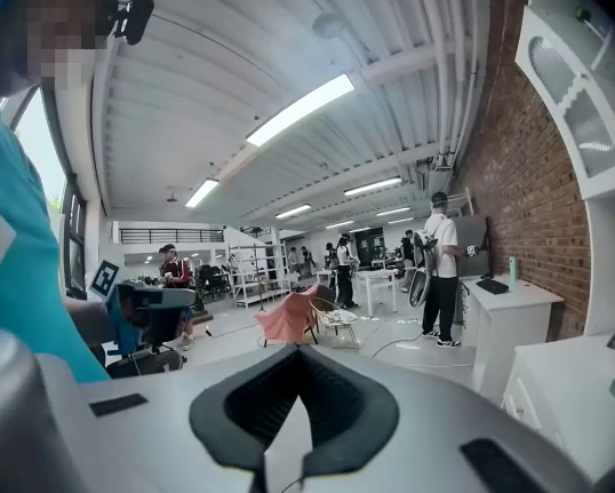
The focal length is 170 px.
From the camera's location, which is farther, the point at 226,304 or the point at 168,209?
the point at 226,304

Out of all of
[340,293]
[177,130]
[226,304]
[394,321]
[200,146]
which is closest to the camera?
[177,130]

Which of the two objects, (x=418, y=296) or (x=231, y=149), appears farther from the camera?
(x=231, y=149)

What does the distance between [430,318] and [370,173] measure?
2813 mm

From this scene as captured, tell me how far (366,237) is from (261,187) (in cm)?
405.4

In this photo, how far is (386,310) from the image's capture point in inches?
125.26

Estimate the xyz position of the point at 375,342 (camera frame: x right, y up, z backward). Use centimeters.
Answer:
(91.7, -125.6, -202.6)

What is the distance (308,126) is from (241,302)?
480.8 cm

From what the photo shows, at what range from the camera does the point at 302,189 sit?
4.29 m

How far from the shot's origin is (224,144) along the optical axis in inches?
87.27

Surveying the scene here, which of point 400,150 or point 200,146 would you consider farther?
point 400,150

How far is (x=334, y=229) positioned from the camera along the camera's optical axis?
5801 millimetres

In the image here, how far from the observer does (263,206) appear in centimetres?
504.3

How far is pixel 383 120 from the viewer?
2.12m

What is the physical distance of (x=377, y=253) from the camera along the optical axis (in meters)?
5.91

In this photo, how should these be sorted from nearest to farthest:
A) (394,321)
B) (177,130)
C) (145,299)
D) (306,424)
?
1. (145,299)
2. (306,424)
3. (177,130)
4. (394,321)

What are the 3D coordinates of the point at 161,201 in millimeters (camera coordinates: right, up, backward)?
(-3393, 1122, -3306)

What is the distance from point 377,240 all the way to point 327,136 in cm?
441.1

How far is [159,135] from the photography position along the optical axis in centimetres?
164.4

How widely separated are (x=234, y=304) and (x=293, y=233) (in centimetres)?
300.7

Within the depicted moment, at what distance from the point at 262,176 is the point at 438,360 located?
13.115ft

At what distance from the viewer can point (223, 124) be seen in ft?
6.04

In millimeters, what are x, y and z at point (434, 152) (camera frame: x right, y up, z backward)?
(2276, 1714, -2572)
